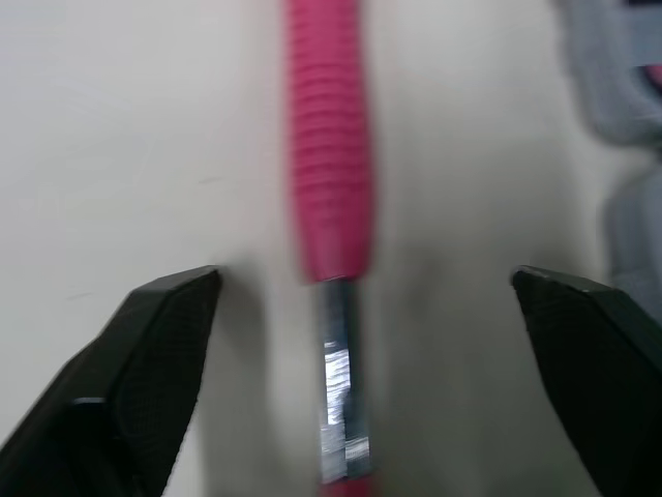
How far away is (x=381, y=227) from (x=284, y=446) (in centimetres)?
5.7

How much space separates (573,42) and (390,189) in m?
0.07

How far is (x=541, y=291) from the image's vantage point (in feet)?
0.28

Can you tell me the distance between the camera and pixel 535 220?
0.357ft

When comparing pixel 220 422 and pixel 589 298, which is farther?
pixel 220 422

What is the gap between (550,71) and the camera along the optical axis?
0.387ft

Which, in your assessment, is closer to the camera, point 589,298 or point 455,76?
point 589,298

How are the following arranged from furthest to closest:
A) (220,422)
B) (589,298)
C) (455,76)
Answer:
(455,76) → (220,422) → (589,298)

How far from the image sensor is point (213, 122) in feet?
0.34

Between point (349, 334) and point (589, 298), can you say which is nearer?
point (589, 298)

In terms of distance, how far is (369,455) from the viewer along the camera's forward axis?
0.09 m

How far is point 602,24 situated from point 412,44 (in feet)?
0.17

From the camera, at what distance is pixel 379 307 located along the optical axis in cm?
10.1

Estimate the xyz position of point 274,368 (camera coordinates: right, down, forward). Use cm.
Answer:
(-1.4, 2.9, 9.6)

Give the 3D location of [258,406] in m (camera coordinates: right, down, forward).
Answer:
(-0.017, 0.037, 0.094)

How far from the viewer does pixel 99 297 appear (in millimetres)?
95

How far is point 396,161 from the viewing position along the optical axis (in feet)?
0.35

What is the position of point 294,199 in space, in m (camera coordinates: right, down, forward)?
(-0.010, -0.012, 0.102)

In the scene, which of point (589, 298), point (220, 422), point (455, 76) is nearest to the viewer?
point (589, 298)

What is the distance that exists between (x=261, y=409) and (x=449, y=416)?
45 millimetres

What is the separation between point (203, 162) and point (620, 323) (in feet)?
0.31

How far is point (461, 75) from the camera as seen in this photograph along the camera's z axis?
117mm

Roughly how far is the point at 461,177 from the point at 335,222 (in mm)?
39
